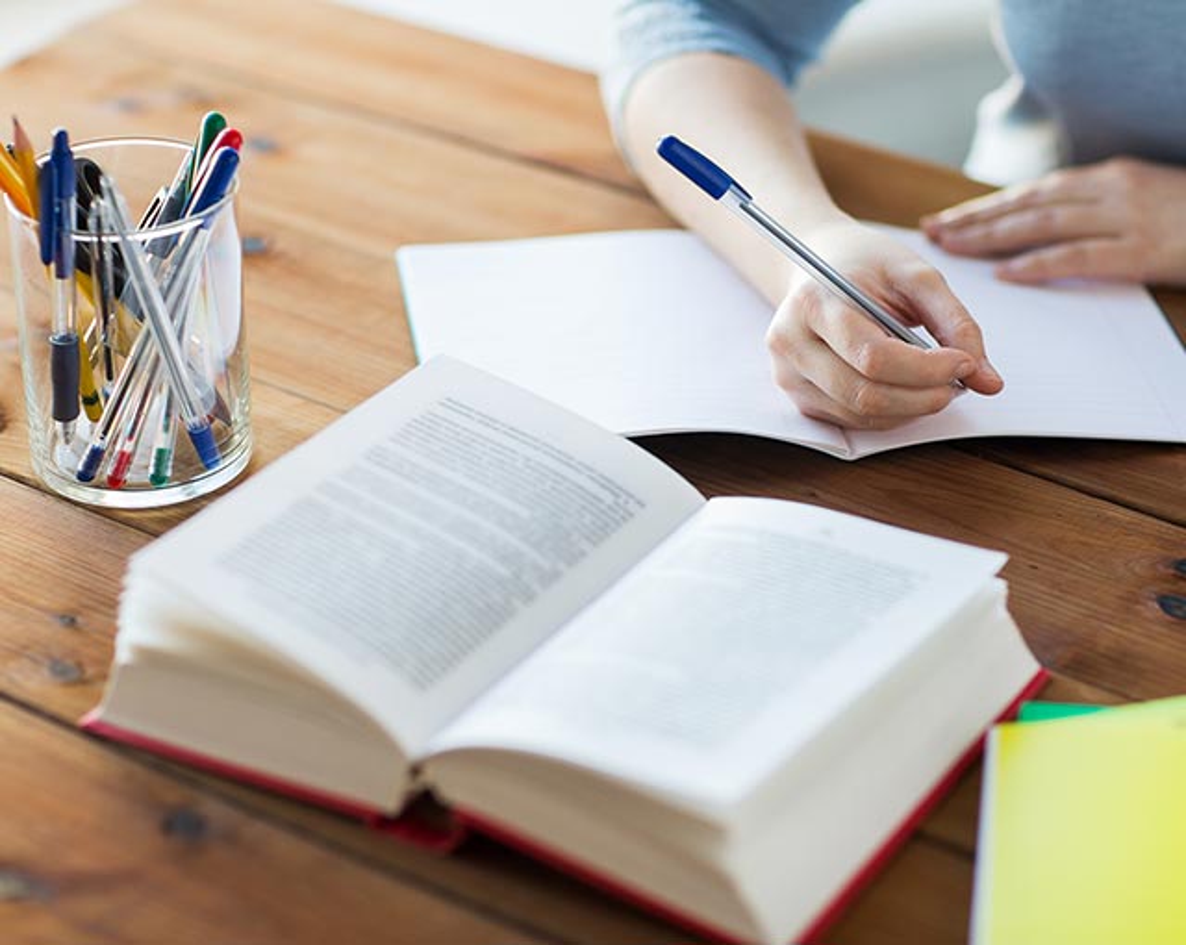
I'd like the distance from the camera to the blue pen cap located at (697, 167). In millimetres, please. Approx. 1060 millimetres
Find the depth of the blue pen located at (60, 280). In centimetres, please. Approx. 98.5 centimetres
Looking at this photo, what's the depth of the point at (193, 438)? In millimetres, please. Approx. 1028 millimetres
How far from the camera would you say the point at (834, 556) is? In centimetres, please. Approx. 94.4 centimetres
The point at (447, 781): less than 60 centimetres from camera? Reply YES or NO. NO
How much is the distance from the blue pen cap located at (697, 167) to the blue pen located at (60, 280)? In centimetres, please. Approx. 27.1 centimetres
